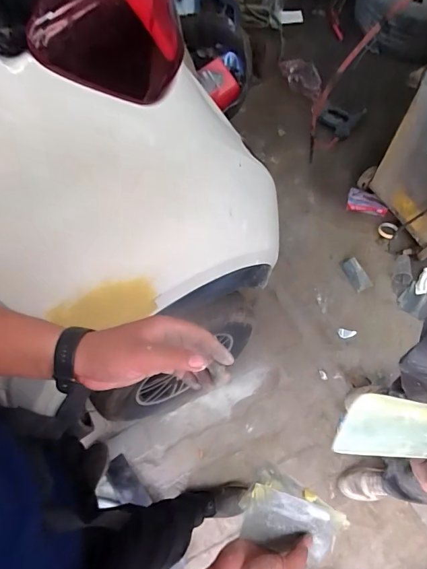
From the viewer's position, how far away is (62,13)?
0.550 meters

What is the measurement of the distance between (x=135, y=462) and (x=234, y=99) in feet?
5.452

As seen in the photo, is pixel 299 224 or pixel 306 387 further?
pixel 299 224

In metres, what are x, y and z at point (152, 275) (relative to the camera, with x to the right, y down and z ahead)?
(-0.121, -0.008, 0.844)

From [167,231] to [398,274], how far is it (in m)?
1.114

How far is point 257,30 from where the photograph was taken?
240.9cm

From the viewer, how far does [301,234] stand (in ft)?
5.513

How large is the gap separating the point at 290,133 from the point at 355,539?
183.5 cm

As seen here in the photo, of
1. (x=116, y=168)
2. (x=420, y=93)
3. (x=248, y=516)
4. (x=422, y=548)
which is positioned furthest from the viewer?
(x=420, y=93)

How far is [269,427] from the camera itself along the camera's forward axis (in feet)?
4.375

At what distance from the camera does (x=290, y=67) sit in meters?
2.124

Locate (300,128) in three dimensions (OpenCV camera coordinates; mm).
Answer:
(457, -743, 1996)

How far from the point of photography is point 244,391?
4.641 feet

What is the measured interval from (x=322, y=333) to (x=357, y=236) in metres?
0.471

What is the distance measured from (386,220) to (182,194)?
3.851 ft

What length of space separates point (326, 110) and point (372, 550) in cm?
194.8

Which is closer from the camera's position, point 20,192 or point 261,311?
point 20,192

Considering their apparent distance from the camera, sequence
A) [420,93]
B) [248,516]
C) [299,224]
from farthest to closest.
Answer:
[299,224]
[420,93]
[248,516]

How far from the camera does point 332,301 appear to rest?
5.020ft

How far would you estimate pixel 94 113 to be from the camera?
24.25 inches

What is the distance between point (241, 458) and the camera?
1.295 meters

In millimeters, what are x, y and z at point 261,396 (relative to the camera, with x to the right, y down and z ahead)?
(196, 448, 1405)

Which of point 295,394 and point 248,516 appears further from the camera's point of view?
point 295,394
